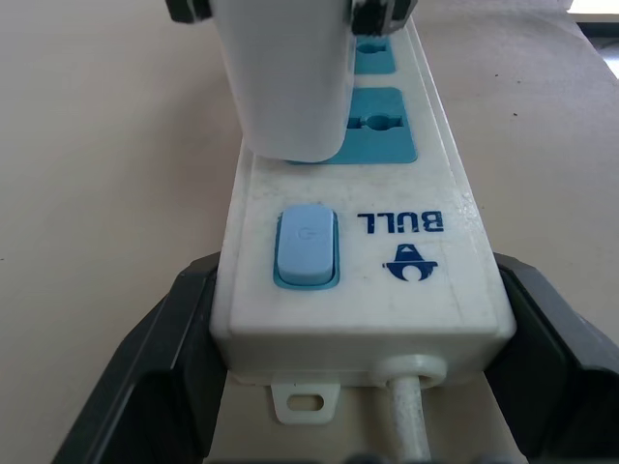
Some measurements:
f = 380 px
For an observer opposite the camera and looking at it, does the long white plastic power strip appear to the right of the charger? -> no
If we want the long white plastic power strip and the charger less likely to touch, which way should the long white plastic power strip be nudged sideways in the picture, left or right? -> right
